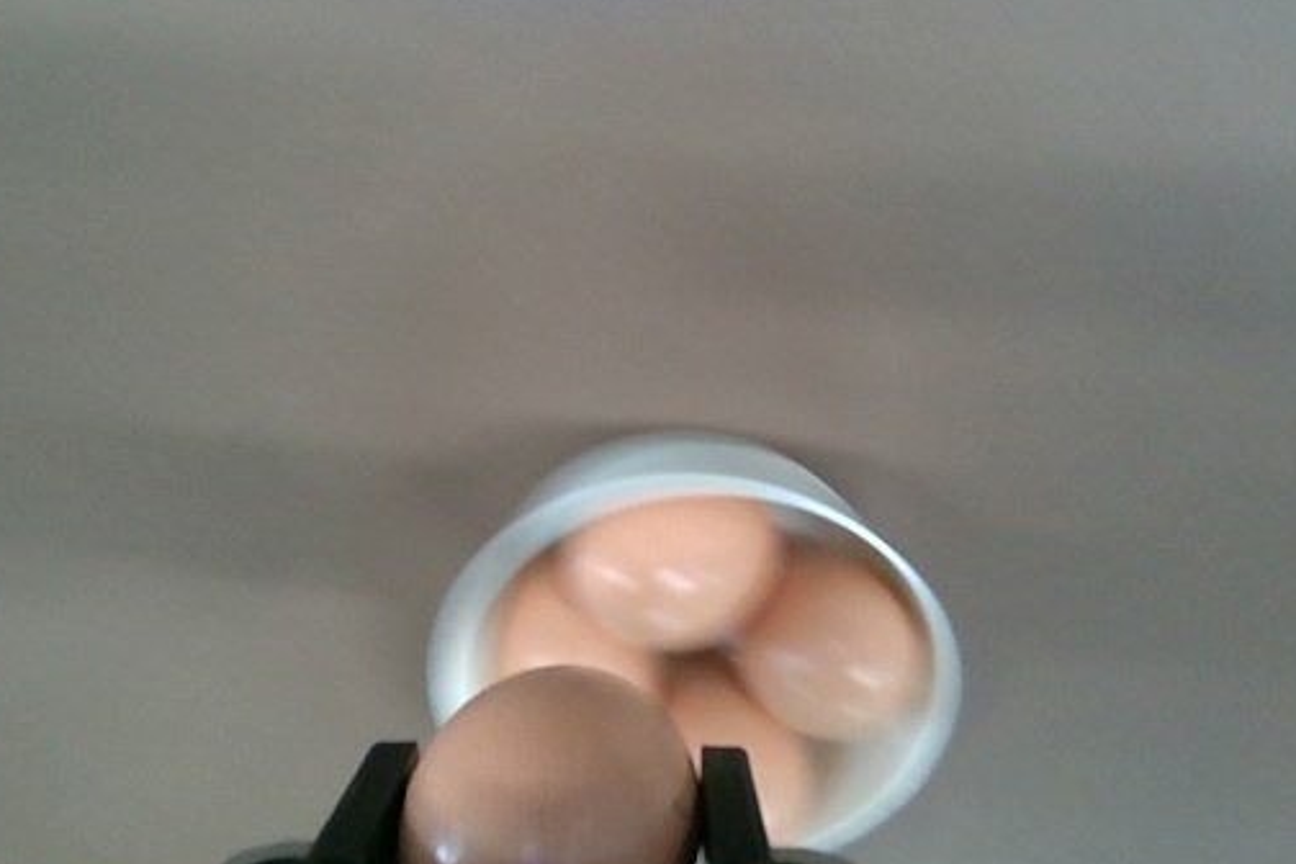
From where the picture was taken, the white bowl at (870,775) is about 24.4 centimeters away.
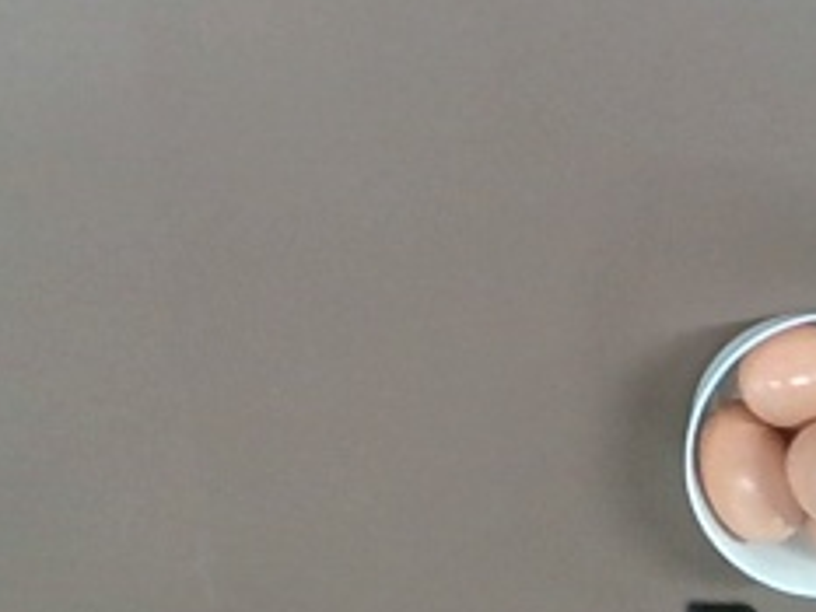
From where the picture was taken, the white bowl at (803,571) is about 54.1 centimeters away.
